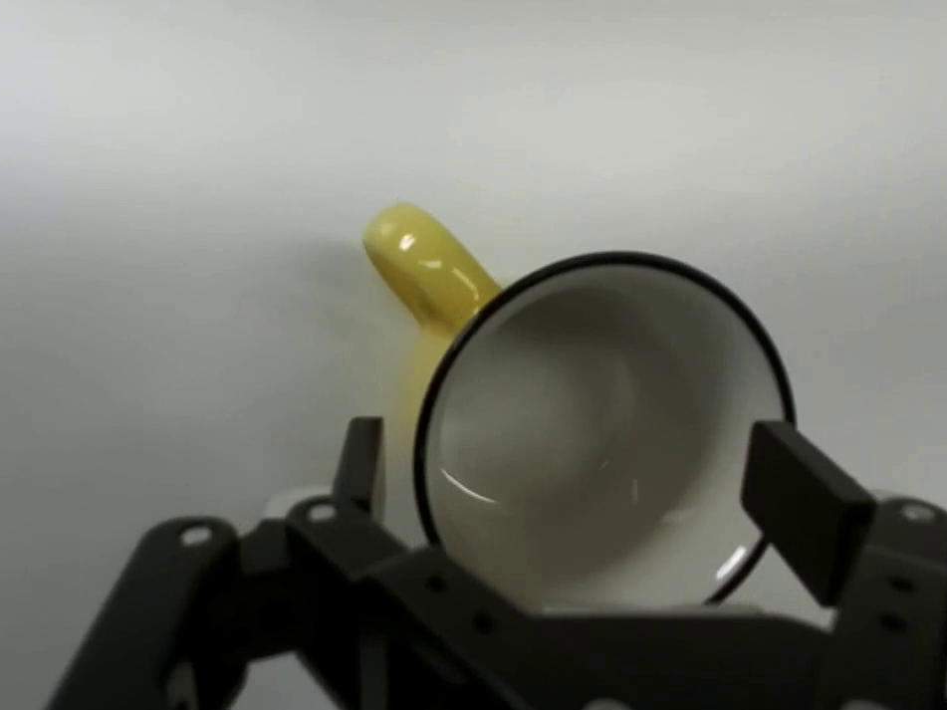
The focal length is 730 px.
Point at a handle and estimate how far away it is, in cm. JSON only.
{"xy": [432, 272], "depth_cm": 22.6}
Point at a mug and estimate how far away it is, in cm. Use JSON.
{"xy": [595, 384], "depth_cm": 25.5}
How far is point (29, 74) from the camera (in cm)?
22.1
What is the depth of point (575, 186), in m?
0.255
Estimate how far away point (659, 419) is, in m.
0.242
